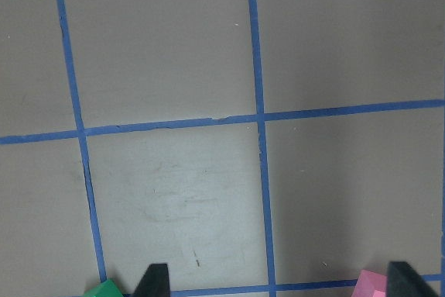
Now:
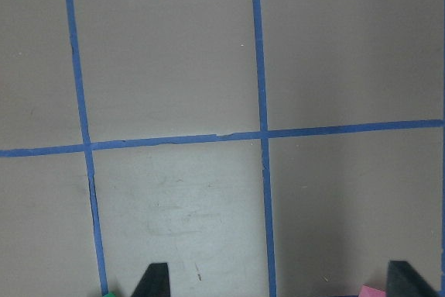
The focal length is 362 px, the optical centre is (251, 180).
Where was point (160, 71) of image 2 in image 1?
[153, 54]
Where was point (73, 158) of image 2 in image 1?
[67, 145]
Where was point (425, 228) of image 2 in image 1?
[425, 211]
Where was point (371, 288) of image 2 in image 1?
[370, 272]
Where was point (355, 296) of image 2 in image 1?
[354, 280]
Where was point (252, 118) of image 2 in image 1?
[248, 100]
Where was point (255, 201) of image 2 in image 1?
[253, 185]
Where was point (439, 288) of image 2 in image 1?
[439, 272]
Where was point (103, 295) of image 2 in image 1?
[101, 282]
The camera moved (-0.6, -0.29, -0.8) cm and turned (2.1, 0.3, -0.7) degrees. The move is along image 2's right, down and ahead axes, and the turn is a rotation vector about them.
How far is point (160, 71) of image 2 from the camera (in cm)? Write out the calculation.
In image 1: (153, 54)
Lens distortion: small
Without the rotation = (153, 54) rotated by (-2.1, -0.3, 0.7) degrees = (154, 67)
Shift in x = 154 - 160 = -6 px, too small to triangulate
Estimated depth ≈ 46.9 cm
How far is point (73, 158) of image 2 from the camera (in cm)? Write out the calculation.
In image 1: (67, 145)
Lens distortion: small
Without the rotation = (67, 145) rotated by (-2.1, -0.3, 0.7) degrees = (66, 156)
Shift in x = 66 - 73 = -7 px, too small to triangulate
Estimated depth ≈ 48.8 cm
